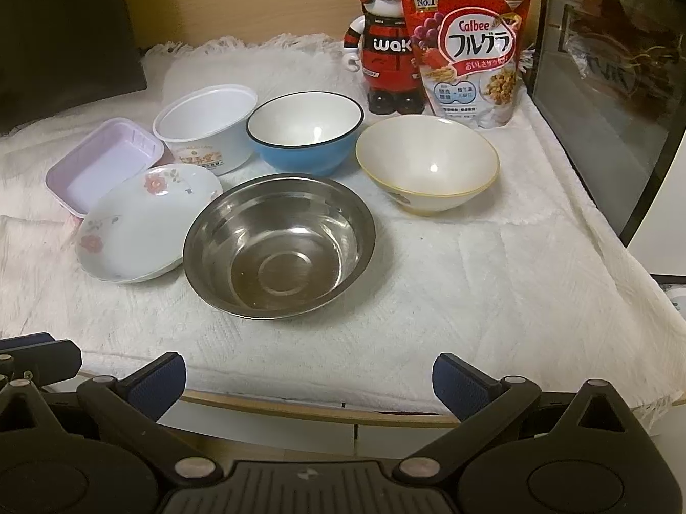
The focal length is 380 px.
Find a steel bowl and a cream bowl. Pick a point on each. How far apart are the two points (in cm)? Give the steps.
Steel bowl: pixel (278, 246), depth ≈ 39.5 cm
Cream bowl: pixel (431, 163), depth ≈ 43.3 cm
Gap in the image plane ≈ 20.8 cm
Depth gap = 43.3 - 39.5 = 3.8 cm
Total distance = √(gap in the image plane² + depth gap²) = √(20.8² + 3.8²) = 21.1 cm
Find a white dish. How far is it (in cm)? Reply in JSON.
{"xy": [133, 235], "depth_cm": 43.0}
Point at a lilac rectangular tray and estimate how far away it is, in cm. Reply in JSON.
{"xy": [119, 150], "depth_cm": 52.4}
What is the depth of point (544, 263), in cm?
34.2
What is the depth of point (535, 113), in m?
0.469
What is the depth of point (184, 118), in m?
0.507
